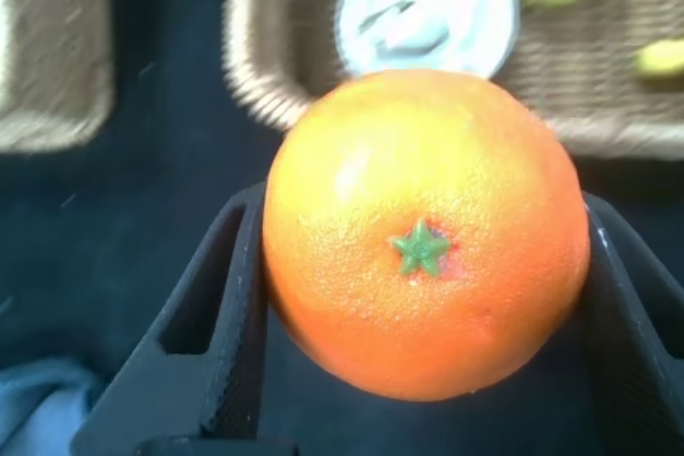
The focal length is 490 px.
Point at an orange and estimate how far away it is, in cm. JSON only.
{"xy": [425, 218], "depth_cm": 9.0}
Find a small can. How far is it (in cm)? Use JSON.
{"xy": [429, 6], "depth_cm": 18.6}
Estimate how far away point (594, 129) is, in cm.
16.8
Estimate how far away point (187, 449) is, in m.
0.066
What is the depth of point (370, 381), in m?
0.104
